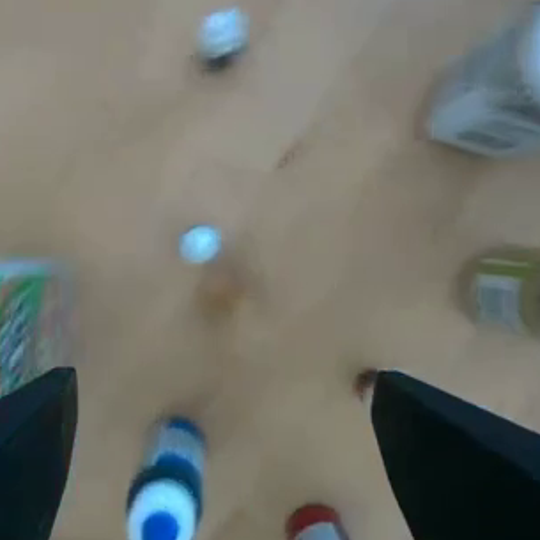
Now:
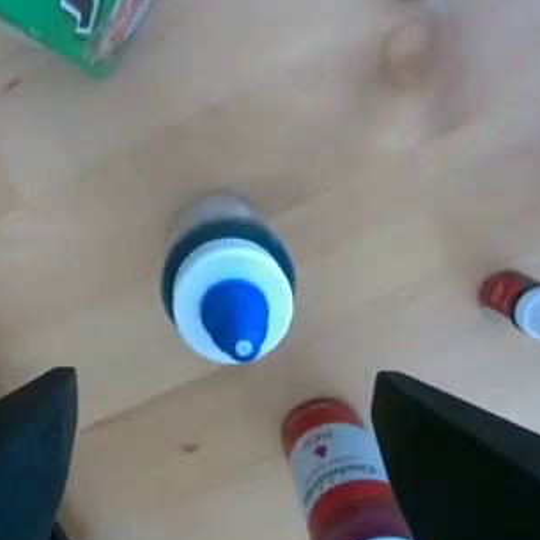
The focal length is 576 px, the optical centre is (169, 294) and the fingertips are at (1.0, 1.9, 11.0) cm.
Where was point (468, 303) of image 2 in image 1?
[353, 398]
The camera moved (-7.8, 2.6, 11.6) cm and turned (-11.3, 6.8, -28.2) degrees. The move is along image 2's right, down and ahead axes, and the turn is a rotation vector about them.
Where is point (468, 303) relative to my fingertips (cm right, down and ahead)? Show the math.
In image 1: (353, 398)
Lens distortion: small
Without the rotation = (353, 398) rotated by (11.3, -6.8, 28.2) degrees = (239, 341)
Parallax in x = 239 - 468 = -229 px
Pixels from centre = 239 - 169 = 70 px
Depth = (focal length * move right - pixels from centre * move ahead) / parallax = (576 * (-7.8) - 70 * 11.6) / (-229) = (-4492.8 - 812) / (-229) = -5304.8 / (-229) = 23.2 cm
Right of the camera = (x - centre x) * depth / focal length = (468 - 169) * 23.2 / 576 = 12.0 cm
Down from the camera = (y - centre y) * depth / focal length = (303 - 294) * 23.2 / 576 = 0.4 cm
Offset = (right, down, depth) - fingertips = (12.0, 0.4, 23.2) - (1.0, 1.9, 11.0) = (11.0, -1.5, 12.2) cm
Between the fingers? no
